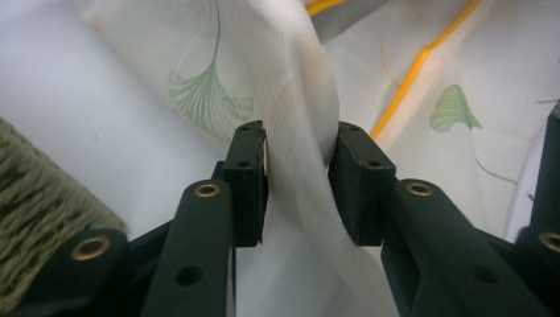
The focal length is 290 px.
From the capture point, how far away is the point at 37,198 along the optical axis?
0.300ft

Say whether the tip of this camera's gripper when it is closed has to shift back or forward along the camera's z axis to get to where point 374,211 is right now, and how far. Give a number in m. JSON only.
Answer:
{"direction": "back", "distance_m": 0.026}

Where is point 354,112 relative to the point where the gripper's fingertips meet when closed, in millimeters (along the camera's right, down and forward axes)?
(39, -22, 60)

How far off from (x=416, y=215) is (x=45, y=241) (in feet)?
0.40

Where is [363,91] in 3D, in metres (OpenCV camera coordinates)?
(0.051, -0.041, 0.175)

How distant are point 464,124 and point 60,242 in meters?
0.21

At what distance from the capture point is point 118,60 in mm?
215

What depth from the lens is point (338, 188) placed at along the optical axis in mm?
97

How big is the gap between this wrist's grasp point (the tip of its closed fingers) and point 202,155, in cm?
7.6

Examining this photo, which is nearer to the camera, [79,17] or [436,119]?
[436,119]

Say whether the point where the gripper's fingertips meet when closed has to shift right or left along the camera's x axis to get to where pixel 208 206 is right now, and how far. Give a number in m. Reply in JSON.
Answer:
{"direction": "left", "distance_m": 0.022}

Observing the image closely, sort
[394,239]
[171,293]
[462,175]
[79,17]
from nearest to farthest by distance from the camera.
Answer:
1. [171,293]
2. [394,239]
3. [462,175]
4. [79,17]

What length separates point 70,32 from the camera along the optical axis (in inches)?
9.28

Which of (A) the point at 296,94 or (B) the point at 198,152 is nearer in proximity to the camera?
(A) the point at 296,94

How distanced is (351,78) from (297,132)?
0.11 m

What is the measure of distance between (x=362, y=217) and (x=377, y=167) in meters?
0.01

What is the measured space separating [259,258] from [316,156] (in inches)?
2.57

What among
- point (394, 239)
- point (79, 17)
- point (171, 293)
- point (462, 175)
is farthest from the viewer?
point (79, 17)

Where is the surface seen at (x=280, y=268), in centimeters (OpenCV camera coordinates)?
(0.0, 5.0, 13.0)

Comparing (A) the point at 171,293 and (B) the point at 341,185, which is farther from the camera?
(B) the point at 341,185

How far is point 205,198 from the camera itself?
0.07m

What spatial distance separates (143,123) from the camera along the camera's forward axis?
0.18 meters

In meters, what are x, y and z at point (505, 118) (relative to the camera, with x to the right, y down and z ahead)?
(0.140, -0.025, 0.177)

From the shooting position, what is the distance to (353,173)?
8.4cm

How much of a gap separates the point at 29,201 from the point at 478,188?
0.638ft

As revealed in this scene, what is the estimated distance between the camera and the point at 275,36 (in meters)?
0.09

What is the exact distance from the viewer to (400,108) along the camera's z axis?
17.0cm
